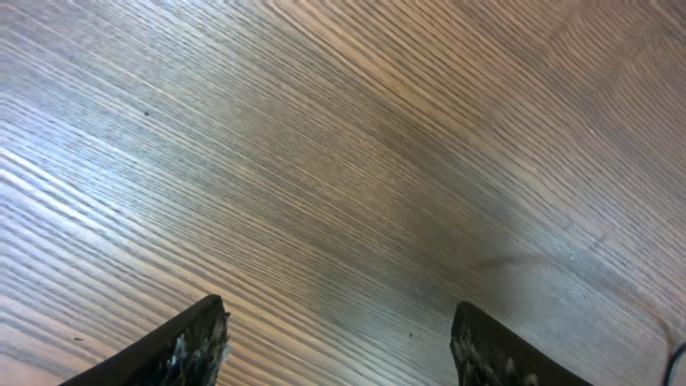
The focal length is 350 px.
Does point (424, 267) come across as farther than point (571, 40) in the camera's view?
Yes

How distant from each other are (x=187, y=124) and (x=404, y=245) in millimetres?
127

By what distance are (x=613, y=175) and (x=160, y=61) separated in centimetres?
23.5

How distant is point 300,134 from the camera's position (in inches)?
6.66

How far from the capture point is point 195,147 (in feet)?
0.552

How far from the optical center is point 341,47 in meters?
0.157

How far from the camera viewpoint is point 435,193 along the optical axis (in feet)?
0.602

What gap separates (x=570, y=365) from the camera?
23.1cm

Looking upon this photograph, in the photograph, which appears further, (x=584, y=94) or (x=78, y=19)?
(x=584, y=94)

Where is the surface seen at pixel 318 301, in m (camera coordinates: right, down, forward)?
(-0.014, 0.063, 0.202)

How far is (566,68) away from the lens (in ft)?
0.543

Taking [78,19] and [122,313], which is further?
[122,313]

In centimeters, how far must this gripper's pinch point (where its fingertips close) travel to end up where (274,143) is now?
10.0

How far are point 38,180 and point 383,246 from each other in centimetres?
17.7

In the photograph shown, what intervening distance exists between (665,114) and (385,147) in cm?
14.5

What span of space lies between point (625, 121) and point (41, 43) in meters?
0.278

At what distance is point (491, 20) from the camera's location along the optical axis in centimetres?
15.7

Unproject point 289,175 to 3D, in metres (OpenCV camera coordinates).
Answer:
(-0.027, -0.009, 0.176)

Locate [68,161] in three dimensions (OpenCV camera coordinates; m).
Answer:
(-0.134, -0.016, 0.167)

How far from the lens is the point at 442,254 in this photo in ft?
0.643

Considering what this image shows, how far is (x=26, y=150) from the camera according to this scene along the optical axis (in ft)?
0.539

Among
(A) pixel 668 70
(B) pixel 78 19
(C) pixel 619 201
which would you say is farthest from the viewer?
(C) pixel 619 201

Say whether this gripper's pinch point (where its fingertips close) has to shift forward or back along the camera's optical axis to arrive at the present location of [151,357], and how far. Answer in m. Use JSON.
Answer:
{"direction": "back", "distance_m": 0.034}

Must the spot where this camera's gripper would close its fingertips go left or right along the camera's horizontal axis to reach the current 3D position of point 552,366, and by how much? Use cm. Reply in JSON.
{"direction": "right", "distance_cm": 3.8}

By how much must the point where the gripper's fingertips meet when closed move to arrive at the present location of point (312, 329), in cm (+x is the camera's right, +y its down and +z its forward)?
(-1.8, 4.8, 11.3)

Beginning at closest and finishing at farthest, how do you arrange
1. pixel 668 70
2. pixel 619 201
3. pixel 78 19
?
pixel 78 19 → pixel 668 70 → pixel 619 201
